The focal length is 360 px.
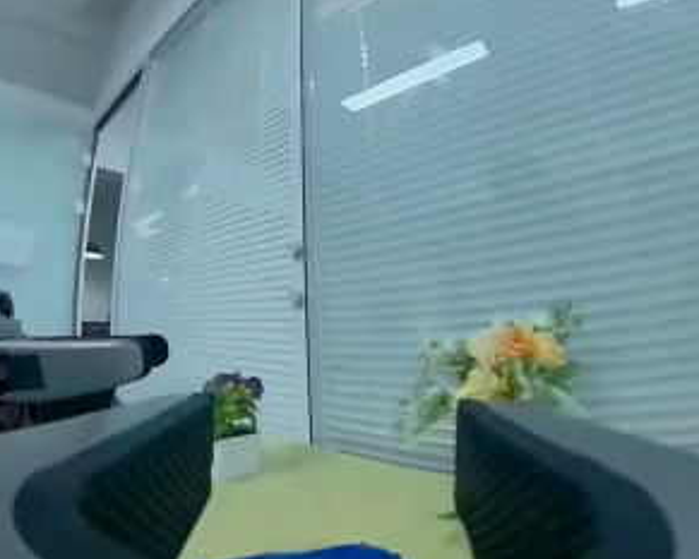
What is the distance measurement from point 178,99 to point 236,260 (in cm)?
81.3

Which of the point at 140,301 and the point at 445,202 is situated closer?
the point at 445,202

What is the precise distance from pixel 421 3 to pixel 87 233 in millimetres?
2369

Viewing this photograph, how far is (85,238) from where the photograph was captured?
2.01m

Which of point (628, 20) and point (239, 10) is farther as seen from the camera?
point (239, 10)

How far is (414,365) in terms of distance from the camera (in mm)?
562

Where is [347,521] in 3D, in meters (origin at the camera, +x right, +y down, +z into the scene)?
(0.000, 0.296, 0.411)

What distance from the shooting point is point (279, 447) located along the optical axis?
701mm

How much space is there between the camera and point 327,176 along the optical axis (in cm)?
69.6

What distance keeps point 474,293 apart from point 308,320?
32.2 cm

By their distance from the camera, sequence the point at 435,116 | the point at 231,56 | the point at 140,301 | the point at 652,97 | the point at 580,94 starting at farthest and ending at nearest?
the point at 140,301
the point at 231,56
the point at 435,116
the point at 580,94
the point at 652,97

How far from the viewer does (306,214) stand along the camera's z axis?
28.43 inches

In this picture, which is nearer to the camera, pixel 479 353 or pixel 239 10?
pixel 479 353

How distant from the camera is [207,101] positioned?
1041 mm

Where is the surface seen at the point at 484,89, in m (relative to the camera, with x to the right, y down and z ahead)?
(0.216, -0.292, 0.505)

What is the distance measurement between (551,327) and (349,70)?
1.992ft

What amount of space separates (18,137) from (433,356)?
105.93 inches

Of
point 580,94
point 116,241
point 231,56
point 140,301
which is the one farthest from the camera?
point 116,241

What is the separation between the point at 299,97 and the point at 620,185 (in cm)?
66.0

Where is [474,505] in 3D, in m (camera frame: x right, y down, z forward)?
(0.031, 0.057, 0.084)

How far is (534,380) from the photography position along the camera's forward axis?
38.0 centimetres

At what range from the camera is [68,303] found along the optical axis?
6.263 feet

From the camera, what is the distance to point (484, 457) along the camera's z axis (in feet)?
0.27
